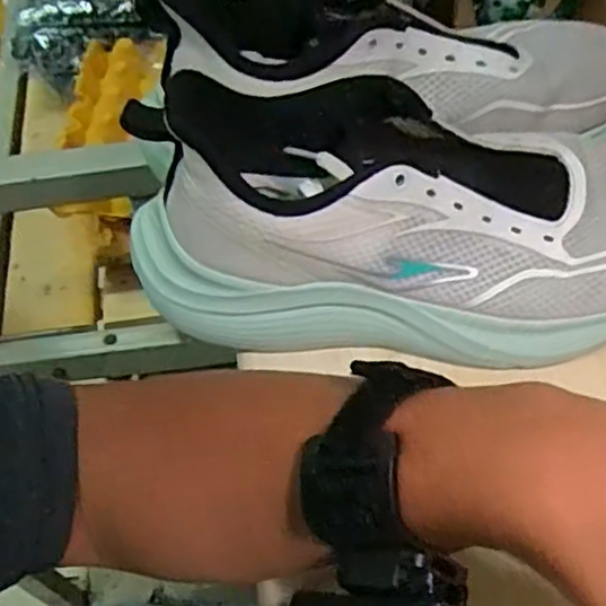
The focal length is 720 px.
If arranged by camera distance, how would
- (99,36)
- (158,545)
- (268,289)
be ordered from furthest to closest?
(99,36), (268,289), (158,545)

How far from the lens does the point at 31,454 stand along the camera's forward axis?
30.6cm

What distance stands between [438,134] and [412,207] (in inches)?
1.63

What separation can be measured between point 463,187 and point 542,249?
0.165 ft

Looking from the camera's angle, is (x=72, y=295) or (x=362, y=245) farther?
(x=72, y=295)

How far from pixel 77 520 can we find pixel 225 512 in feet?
0.25

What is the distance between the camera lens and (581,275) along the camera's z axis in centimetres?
33.4

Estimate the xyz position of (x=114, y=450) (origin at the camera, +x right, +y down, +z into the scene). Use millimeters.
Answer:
(-79, 63, 305)

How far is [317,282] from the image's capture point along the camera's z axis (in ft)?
1.10

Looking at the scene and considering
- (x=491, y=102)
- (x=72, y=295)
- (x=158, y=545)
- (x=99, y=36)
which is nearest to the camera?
(x=158, y=545)

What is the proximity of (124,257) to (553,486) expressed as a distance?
0.69m

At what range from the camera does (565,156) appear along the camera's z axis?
35.0cm

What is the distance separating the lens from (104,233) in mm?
819

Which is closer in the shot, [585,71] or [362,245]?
[362,245]

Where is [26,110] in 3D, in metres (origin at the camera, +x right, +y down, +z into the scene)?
(-0.351, -0.242, 0.989)

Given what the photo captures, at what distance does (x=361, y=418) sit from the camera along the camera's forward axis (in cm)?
23.5

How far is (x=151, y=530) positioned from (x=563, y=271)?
21.9cm

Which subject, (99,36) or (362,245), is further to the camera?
(99,36)

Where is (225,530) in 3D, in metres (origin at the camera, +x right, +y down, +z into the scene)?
(-0.030, 0.089, 0.276)

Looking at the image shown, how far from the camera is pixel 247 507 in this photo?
26.7cm

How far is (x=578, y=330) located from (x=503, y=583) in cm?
12.8

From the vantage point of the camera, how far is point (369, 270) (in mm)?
328

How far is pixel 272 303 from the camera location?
34.4 cm
